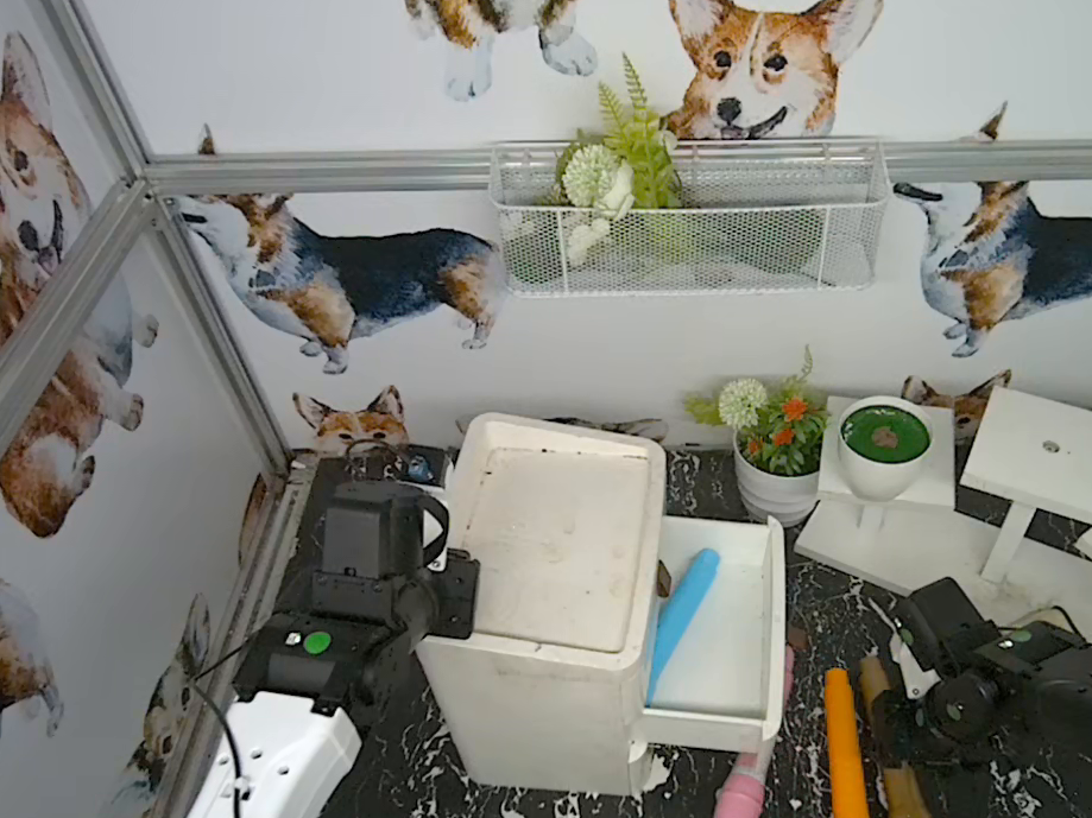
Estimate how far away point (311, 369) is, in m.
1.158
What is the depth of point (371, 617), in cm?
56.7
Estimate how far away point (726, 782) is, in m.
0.903
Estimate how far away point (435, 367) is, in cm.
111.0
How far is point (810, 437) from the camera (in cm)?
103.7
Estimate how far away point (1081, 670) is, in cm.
62.3
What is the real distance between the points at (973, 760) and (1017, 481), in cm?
28.2
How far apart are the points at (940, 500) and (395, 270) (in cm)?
68.5
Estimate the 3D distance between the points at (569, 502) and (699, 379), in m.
0.359
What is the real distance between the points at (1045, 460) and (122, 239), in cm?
96.7
